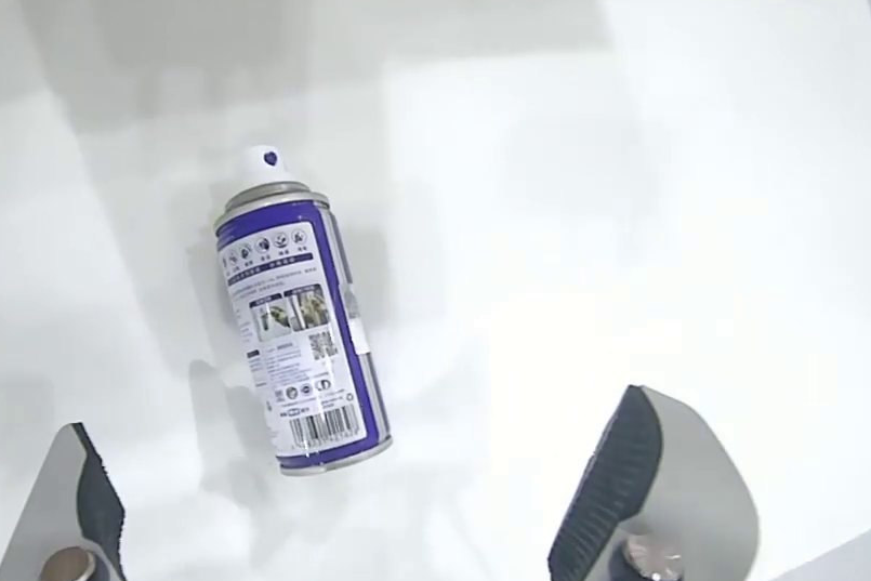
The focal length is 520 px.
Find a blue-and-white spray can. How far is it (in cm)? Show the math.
Position in the image: (301, 330)
Edges: (262, 183), (338, 466)
Span in the image = sqrt((338 - 262)^2 + (466 - 183)^2) = 293 px
Actual span ≈ 9.8 cm
Distance = focal length * actual span / span in the image = 520 * 9.8 / 293 = 17.4 cm
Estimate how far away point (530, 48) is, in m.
0.221
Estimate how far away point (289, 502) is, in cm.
21.9
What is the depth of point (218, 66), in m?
0.204
